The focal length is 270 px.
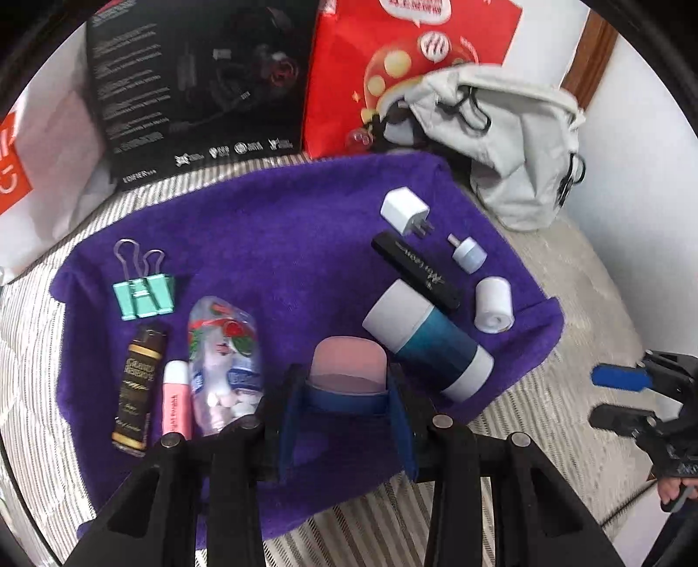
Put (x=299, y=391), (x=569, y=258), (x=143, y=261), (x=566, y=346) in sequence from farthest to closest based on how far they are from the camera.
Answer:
(x=569, y=258)
(x=566, y=346)
(x=143, y=261)
(x=299, y=391)

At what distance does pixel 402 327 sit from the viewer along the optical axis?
0.456ft

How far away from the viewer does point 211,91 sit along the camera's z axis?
0.524ft

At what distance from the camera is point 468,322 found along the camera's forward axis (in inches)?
7.24

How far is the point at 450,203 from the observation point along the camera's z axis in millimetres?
224

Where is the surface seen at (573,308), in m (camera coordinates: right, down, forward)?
(0.266, 0.007, 0.226)

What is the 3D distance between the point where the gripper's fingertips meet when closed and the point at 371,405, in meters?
0.030

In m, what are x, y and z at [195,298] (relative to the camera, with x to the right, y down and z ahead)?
(-0.099, -0.003, 0.157)

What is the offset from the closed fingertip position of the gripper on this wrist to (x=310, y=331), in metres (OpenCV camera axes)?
(-0.021, -0.017, 0.031)

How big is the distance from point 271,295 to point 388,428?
109 mm

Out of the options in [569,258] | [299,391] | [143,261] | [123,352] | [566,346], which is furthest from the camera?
[569,258]

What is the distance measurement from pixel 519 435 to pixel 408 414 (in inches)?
1.54

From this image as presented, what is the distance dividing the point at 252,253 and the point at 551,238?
376mm

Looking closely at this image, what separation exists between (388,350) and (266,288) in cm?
8.7

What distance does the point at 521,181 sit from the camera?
21.2 centimetres

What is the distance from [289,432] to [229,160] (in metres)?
0.266

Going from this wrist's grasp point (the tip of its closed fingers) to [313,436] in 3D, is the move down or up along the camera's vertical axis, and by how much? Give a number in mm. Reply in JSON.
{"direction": "down", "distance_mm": 38}

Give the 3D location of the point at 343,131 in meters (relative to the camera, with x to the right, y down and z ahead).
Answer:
(-0.002, -0.174, 0.233)

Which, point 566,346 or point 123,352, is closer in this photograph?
point 123,352

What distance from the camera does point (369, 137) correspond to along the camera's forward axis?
0.245 m

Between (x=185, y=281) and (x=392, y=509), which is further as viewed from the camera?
(x=185, y=281)

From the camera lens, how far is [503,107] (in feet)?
0.538

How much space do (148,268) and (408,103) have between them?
0.268 meters

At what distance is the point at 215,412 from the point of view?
101 mm

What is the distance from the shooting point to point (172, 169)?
0.691 ft

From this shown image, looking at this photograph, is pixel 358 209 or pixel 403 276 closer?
pixel 403 276

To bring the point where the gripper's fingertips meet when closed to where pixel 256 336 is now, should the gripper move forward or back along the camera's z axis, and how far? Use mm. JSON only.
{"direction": "forward", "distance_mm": 22}
